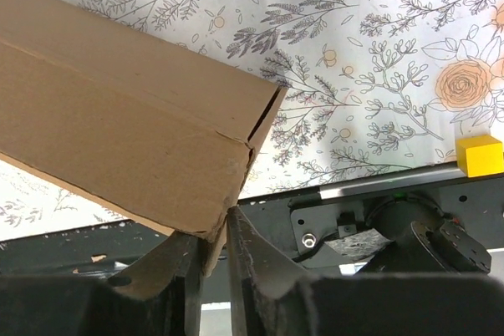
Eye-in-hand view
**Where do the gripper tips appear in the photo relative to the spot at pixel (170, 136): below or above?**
below

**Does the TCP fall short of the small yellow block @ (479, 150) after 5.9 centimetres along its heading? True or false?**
true

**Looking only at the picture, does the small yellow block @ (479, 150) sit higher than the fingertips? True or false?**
true

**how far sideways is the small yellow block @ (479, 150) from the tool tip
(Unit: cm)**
20.5 centimetres to the right

